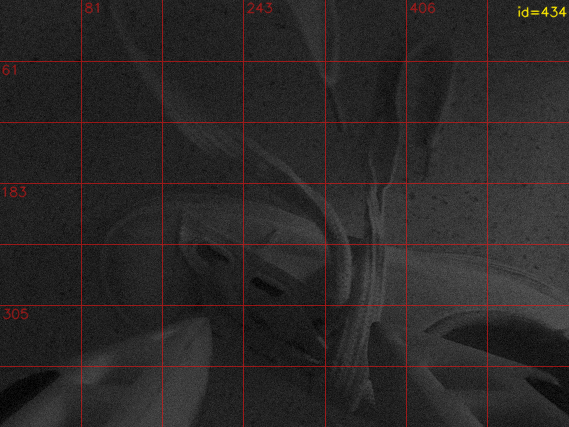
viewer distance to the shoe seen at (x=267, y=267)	15.5 centimetres
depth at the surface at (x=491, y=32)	19.5 centimetres
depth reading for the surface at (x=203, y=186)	21.6 centimetres
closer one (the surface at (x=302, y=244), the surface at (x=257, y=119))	the surface at (x=302, y=244)
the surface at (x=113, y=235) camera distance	17.3 centimetres
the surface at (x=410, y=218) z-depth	20.1 centimetres
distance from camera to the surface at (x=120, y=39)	22.2 centimetres
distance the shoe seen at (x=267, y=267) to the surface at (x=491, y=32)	18.3 centimetres
